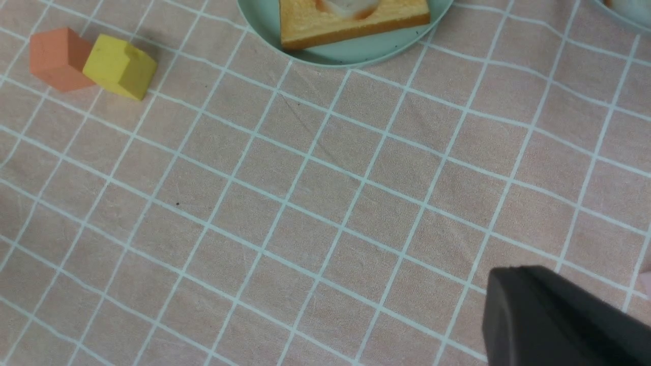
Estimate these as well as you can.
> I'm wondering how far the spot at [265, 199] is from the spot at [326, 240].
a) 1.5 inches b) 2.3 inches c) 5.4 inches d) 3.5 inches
b
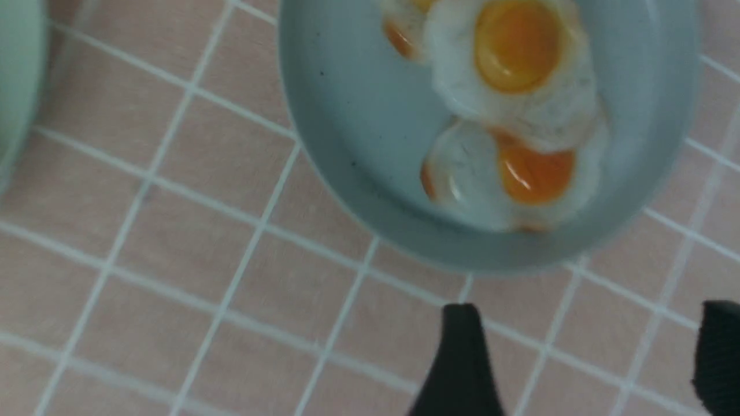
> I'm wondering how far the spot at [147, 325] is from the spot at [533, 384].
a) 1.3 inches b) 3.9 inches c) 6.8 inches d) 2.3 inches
c
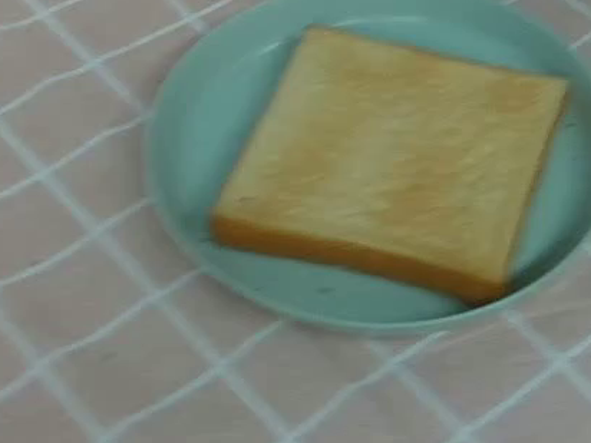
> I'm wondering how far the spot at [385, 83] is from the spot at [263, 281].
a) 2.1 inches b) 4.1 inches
b
